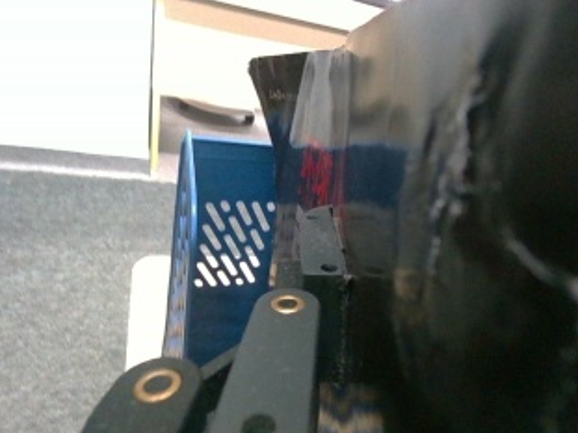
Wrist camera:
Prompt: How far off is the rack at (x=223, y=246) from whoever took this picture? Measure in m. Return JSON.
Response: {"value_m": 0.3}

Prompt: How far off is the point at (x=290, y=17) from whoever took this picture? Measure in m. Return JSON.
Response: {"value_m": 1.5}

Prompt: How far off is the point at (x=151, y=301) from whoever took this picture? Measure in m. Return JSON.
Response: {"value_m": 0.5}

